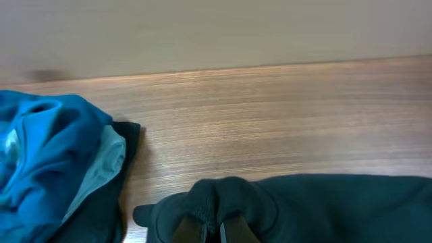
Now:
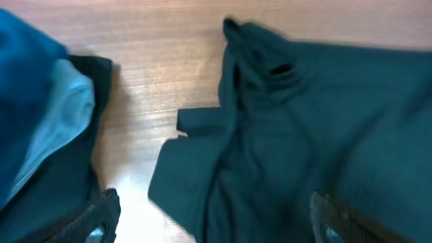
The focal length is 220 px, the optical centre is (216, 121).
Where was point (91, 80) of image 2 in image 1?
[125, 139]
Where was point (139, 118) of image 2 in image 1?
[157, 167]
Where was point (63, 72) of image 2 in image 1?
[107, 133]
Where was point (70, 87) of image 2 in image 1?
[111, 143]
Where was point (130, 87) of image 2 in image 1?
[152, 144]
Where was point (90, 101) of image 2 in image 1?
[123, 154]
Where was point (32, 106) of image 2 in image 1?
[87, 155]
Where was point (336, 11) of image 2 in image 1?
[312, 83]
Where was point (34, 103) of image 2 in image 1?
[88, 154]
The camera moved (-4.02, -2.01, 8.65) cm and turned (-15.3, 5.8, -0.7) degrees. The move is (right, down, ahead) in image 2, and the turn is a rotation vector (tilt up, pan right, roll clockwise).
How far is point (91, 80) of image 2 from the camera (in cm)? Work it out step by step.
Match in image 1: (125, 139)
Lens distortion: small
With the camera's turn undone = (125, 139) rotated by (15.3, -5.8, 0.7) degrees = (96, 78)
Disparity in x = 96 - 91 = 5 px, too small to triangulate
Estimated depth: about 28.6 cm
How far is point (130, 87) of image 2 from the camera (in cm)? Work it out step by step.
Match in image 1: (152, 144)
Lens distortion: small
With the camera's turn undone = (152, 144) rotated by (15.3, -5.8, 0.7) degrees = (126, 84)
Disparity in x = 126 - 130 = -4 px, too small to triangulate
Estimated depth: about 31.6 cm
